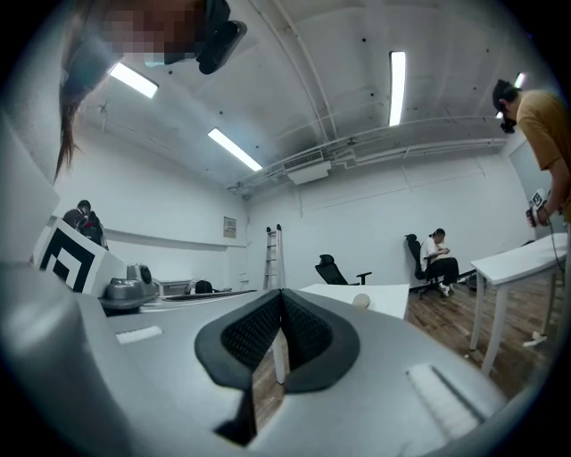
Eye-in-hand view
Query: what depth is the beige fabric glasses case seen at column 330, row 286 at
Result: I don't see the beige fabric glasses case anywhere in the frame.
Query: white table visible?
Result: Yes
